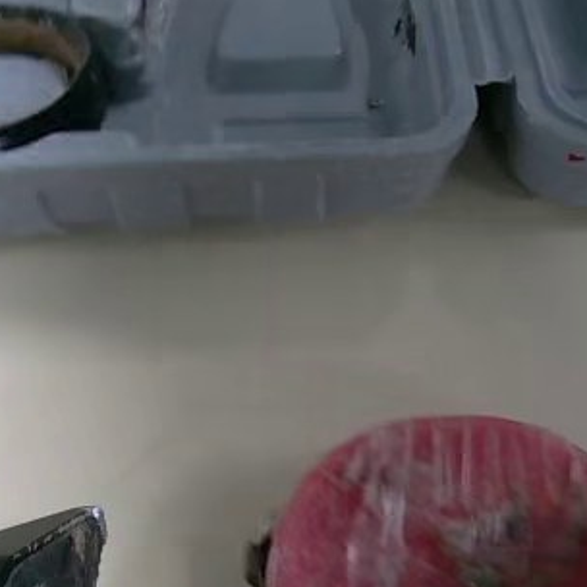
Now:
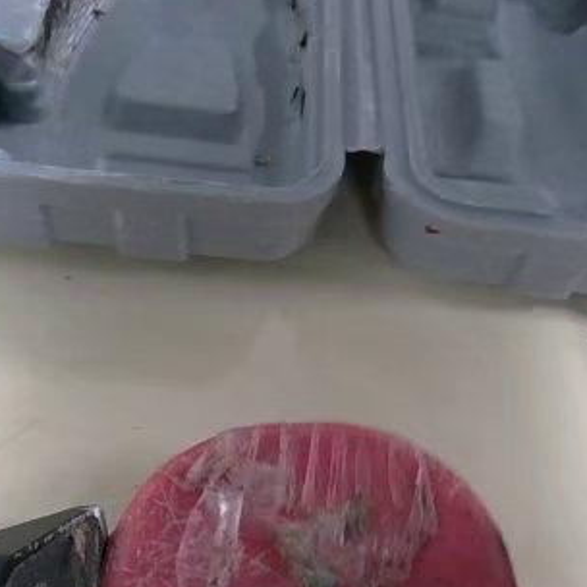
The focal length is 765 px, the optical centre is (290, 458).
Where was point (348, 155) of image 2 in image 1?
[478, 89]
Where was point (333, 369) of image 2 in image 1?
[485, 316]
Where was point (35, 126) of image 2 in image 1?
[146, 102]
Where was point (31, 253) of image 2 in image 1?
[171, 235]
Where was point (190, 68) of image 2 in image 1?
[290, 15]
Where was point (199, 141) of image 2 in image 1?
[314, 94]
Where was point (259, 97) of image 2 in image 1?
[367, 37]
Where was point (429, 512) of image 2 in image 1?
moved
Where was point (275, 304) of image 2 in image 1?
[417, 255]
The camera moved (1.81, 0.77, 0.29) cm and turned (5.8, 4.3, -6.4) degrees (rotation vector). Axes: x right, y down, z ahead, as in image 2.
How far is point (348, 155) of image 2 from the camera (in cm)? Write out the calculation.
In image 1: (478, 89)
Lens distortion: small
Corrected for the turn = (478, 89) rotated by (-5.8, -4.3, 6.4) degrees = (445, 204)
Disparity in x = 445 - 348 = 97 px
Pixels from centre = 445 - 290 = 155 px
Depth = (focal length · move right - pixels from centre · move ahead) / disparity = (765 · 1.81 - 155 · 0.29) / 97 = (1384.65 - 44.95) / 97 = 1339.7 / 97 = 13.8 cm
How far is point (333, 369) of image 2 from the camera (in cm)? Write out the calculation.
In image 1: (485, 316)
Lens distortion: small
Corrected for the turn = (485, 316) rotated by (-5.8, -4.3, 6.4) degrees = (433, 415)
Disparity in x = 433 - 333 = 100 px
Pixels from centre = 433 - 290 = 143 px
Depth = (focal length · move right - pixels from centre · move ahead) / disparity = (765 · 1.81 - 143 · 0.29) / 100 = (1384.65 - 41.47) / 100 = 1343.18 / 100 = 13.4 cm
